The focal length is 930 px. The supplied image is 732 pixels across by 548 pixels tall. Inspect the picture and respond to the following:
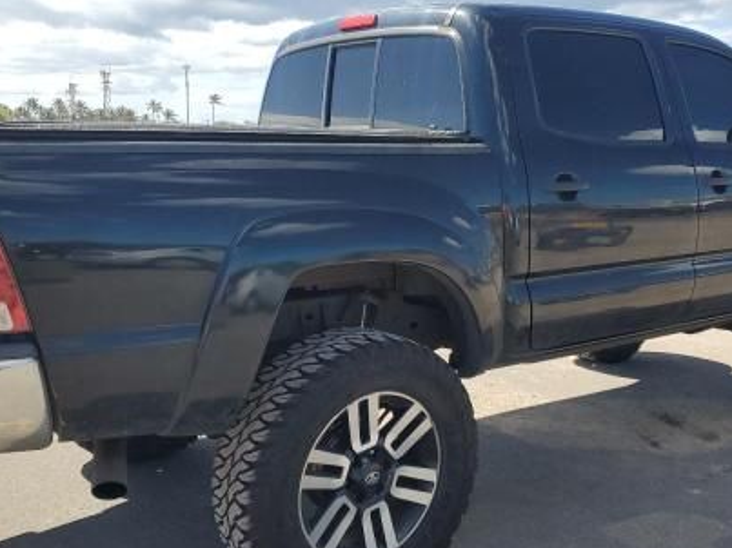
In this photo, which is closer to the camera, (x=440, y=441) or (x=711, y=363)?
(x=440, y=441)

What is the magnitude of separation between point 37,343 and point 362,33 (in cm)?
214

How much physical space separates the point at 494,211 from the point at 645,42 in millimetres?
1344

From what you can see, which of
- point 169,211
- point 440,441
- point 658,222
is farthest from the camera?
point 658,222

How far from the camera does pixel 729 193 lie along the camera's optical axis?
13.5 ft

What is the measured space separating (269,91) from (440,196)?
1.96 m

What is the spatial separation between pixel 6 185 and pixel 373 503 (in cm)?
147

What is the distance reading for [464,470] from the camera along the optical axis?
3.11 meters

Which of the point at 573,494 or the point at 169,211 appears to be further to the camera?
the point at 573,494

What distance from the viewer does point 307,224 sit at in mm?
2742

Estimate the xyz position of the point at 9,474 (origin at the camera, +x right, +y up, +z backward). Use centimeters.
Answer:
(-156, -88, -410)

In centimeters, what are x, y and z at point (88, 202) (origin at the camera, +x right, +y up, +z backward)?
(-72, 18, -243)

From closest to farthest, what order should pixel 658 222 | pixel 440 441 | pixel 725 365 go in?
pixel 440 441
pixel 658 222
pixel 725 365

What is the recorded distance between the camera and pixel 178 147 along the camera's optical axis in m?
2.56

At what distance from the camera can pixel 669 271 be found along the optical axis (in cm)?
388

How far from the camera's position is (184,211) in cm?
254

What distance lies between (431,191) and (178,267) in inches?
35.8

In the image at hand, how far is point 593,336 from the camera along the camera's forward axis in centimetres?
367

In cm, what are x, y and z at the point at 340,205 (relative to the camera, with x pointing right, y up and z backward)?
(-8, 21, -282)

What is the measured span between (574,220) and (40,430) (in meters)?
2.02

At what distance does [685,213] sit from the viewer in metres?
3.90

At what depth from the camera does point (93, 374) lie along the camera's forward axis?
2.50 meters

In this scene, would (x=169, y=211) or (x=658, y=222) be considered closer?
(x=169, y=211)
